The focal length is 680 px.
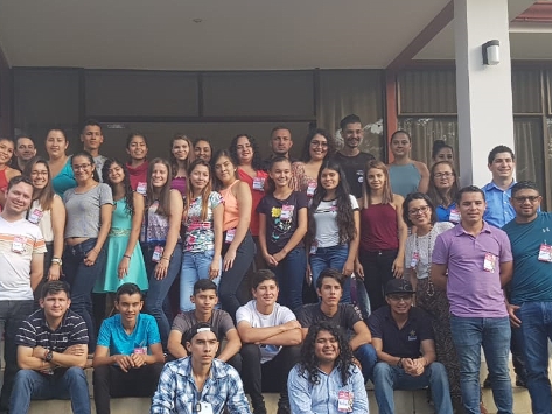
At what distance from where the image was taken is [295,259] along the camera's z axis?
213 inches

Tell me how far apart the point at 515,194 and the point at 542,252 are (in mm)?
453

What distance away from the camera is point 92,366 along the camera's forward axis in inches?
180

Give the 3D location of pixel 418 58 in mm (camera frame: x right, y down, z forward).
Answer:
(1748, -1825, 8834)

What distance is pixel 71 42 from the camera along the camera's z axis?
25.3ft

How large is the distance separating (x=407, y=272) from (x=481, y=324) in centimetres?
89

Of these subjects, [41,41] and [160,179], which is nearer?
[160,179]

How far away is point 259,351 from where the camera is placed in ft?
15.5

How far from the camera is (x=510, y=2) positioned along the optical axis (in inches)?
292

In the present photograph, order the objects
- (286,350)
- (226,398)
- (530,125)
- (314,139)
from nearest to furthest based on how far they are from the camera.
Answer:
1. (226,398)
2. (286,350)
3. (314,139)
4. (530,125)

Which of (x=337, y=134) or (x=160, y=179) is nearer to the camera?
(x=160, y=179)

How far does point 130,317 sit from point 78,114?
173 inches

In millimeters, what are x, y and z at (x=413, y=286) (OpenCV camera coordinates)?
(1076, 630, 5439)

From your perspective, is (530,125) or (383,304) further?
(530,125)

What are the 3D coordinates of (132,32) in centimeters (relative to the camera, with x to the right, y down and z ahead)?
(-159, -193, 758)

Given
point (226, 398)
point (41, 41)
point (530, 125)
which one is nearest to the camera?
point (226, 398)

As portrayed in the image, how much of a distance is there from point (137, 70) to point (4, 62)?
5.25ft

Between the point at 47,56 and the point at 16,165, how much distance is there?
1910mm

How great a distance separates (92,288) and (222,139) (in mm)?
5443

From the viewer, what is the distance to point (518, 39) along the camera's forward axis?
8.30 meters

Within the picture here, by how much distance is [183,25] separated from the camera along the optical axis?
7.50 metres

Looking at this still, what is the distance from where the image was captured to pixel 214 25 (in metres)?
7.54

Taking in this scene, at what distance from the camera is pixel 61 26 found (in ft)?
23.9
